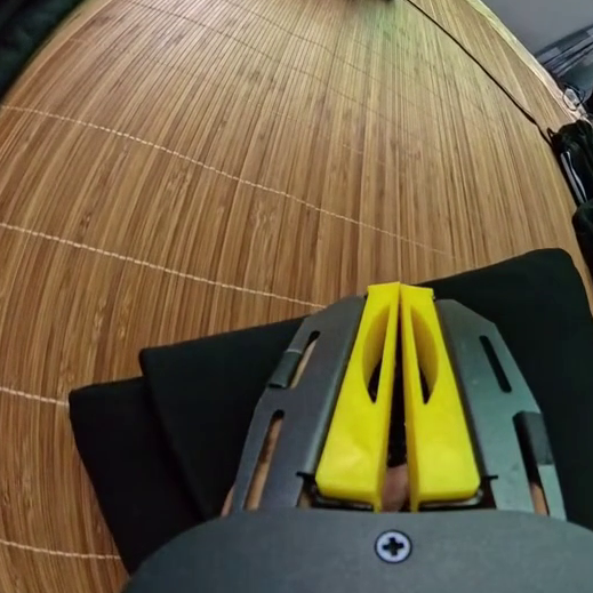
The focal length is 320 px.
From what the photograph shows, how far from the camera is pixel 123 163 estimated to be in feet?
0.57

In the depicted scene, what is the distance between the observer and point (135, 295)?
6.37 inches

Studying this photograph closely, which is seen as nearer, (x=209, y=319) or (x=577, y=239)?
(x=209, y=319)

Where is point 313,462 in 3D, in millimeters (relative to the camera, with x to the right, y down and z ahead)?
(2, 37, 67)

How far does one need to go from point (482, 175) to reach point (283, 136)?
0.28 metres

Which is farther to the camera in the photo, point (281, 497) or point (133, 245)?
point (133, 245)

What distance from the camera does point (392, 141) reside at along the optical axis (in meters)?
0.28

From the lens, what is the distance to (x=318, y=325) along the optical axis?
0.342ft

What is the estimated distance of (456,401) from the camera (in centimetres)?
7.1

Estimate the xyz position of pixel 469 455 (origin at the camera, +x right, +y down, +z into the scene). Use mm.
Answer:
(36, 36, 59)

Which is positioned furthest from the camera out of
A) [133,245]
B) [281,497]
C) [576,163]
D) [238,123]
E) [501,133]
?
[576,163]

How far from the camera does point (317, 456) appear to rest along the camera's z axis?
6.8cm

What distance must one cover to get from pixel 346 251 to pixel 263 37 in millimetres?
227

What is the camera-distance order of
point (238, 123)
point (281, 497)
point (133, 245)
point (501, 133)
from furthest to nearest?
point (501, 133)
point (238, 123)
point (133, 245)
point (281, 497)

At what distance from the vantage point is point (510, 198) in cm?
37.3

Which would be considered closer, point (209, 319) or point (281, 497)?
point (281, 497)

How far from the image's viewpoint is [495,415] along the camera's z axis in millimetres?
64

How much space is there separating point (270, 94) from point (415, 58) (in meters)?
0.29

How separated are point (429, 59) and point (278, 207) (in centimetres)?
41.0

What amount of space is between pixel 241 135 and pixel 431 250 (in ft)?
0.60

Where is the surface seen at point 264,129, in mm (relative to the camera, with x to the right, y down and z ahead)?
(-29, -122, 225)

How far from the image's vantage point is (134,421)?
0.11m

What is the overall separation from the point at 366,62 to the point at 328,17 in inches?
3.25
